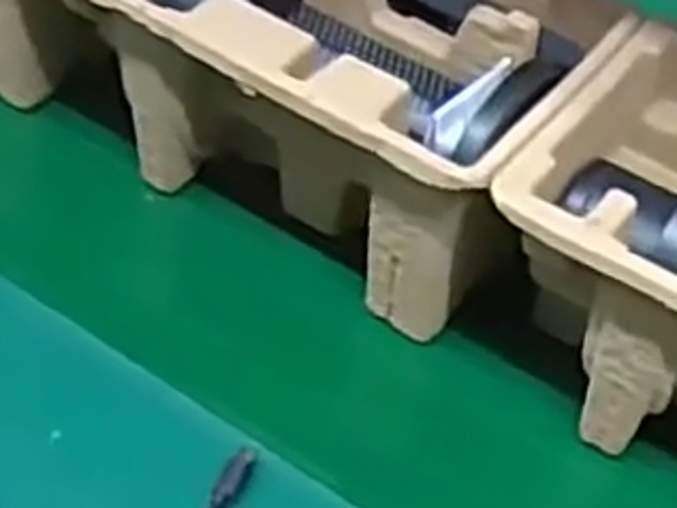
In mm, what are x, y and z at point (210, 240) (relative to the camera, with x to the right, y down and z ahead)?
(-58, -6, 596)

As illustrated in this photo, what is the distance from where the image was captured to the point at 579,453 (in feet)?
1.69

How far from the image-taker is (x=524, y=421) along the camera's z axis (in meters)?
0.53

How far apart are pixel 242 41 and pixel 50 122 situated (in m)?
0.17

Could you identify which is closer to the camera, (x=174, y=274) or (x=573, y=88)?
(x=573, y=88)

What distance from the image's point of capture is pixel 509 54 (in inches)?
21.19

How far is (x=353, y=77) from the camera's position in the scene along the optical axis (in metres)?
0.50

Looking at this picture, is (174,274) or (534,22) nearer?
(534,22)

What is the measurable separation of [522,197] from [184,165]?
185mm

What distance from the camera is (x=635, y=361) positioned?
472 millimetres

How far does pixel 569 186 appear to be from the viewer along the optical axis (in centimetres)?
50.3

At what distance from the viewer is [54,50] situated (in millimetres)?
591

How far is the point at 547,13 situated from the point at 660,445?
185mm

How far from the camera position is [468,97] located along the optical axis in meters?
0.51

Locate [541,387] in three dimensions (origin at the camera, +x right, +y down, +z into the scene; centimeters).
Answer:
(8.3, 5.5, 53.4)

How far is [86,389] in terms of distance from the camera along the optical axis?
0.51 metres

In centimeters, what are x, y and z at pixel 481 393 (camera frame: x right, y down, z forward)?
(5.9, 5.7, 53.7)

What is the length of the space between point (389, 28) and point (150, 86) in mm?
107

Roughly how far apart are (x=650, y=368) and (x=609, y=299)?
29mm

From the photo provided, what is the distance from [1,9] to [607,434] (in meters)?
0.32
